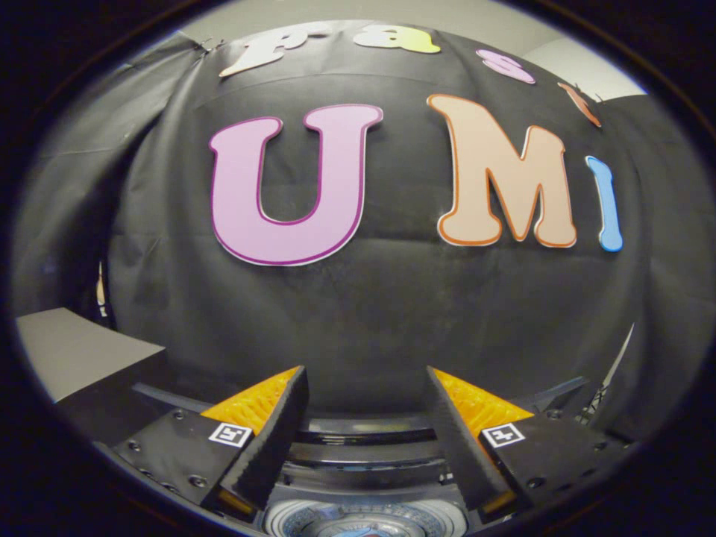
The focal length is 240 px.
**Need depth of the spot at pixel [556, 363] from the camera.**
0.356 m.

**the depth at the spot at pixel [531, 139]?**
0.304 m.

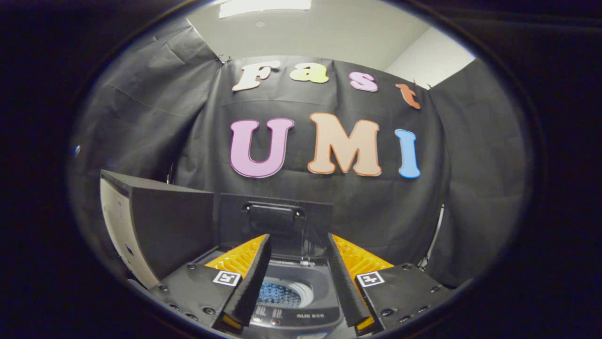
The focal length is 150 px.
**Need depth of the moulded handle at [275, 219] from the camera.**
0.398 m.

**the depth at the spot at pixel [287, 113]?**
0.637 m.

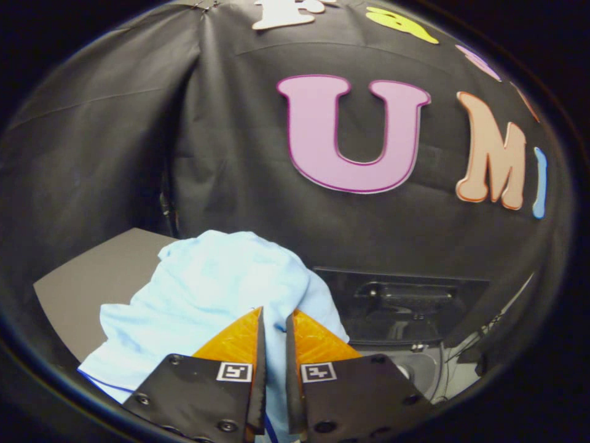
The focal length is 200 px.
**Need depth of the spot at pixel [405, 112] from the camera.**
0.293 m.

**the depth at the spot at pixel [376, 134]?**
0.343 m.

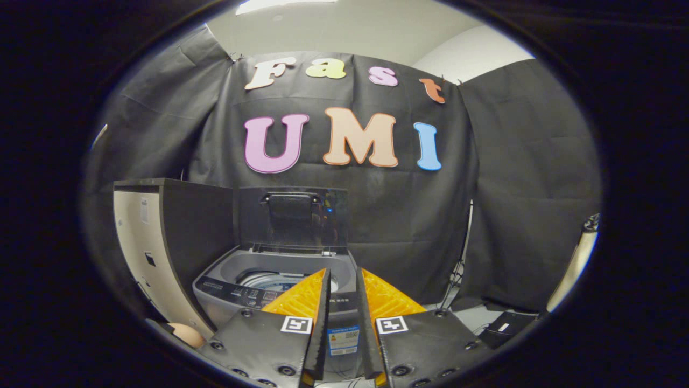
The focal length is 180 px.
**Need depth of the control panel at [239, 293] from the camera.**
0.252 m.

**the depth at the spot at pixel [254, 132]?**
0.653 m.

